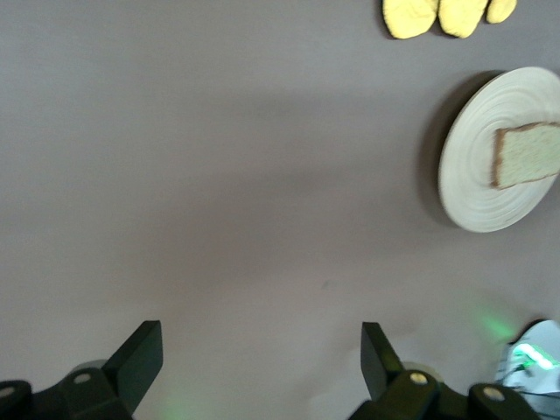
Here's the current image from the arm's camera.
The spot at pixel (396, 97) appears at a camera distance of 54.3 cm.
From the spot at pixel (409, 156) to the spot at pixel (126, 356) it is 56.8 cm.
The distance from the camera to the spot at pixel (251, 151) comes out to 49.6 cm.
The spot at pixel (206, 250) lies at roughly 52.7 cm from the camera.
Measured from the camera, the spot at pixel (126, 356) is 11.8 cm away.
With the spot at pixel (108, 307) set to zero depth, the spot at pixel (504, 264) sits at 28.3 cm.
